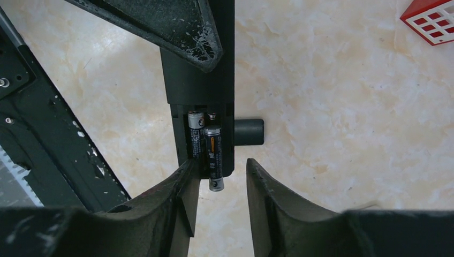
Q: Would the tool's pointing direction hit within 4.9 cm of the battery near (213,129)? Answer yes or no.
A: yes
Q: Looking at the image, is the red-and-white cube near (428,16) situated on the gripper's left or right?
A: right
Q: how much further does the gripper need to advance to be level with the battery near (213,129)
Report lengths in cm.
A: 0.6 cm
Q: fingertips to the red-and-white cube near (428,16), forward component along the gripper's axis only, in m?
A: 0.211 m
